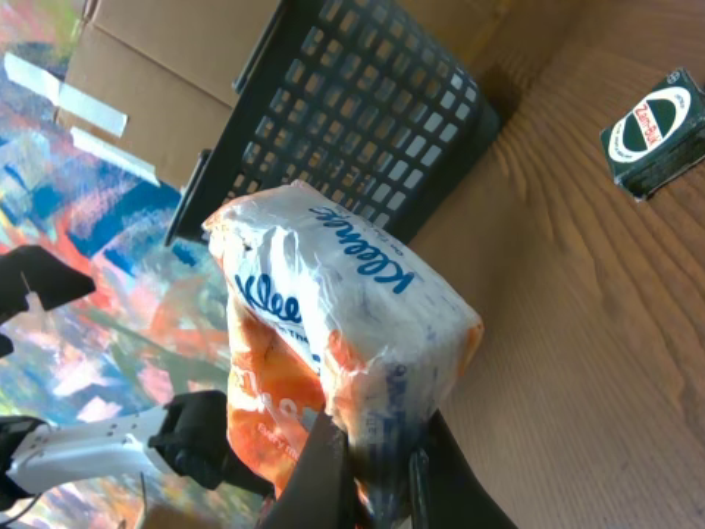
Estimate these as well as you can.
Pixel (113,394) is how far from the camera?
~134.0 centimetres
Along the viewing direction, how far away is pixel (316,85)?
~51.2 centimetres
Which of these is closer to the viewer: pixel (489,356) or pixel (648,326)?
pixel (648,326)
Is pixel (147,324) more distant from the camera than 50 centimetres?
yes
